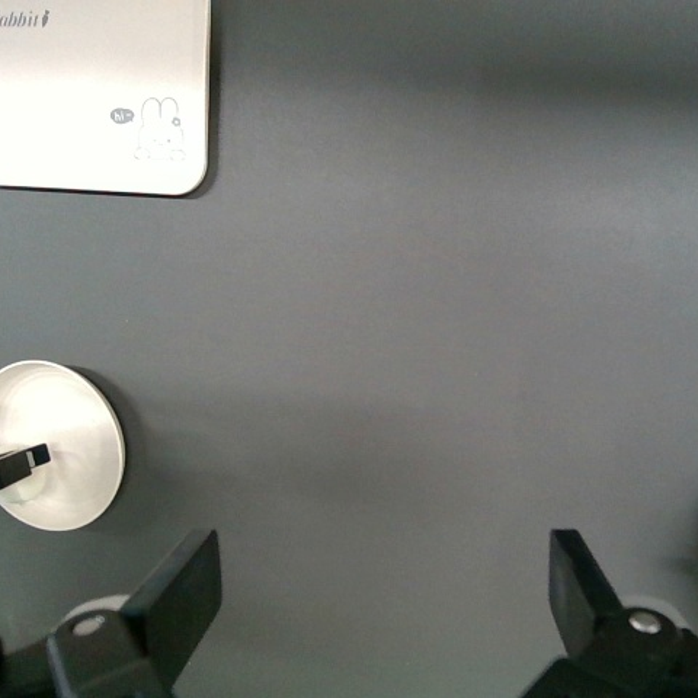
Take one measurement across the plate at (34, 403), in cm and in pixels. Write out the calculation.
Physical span ≈ 20.0 cm
Edges: (13, 365), (85, 524)
Span in the image = √((85 - 13)² + (524 - 365)²) = 175 px
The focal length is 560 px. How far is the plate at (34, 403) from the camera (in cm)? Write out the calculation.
Distance = focal length × physical span / span in the image = 560 × 20.0 / 175 = 64.0 cm
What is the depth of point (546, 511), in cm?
56.3
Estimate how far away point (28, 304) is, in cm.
64.3
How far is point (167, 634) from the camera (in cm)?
12.0
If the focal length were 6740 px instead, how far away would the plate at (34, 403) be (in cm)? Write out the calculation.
Distance = focal length × physical span / span in the image = 6740 × 20.0 / 175 = 770.3 cm
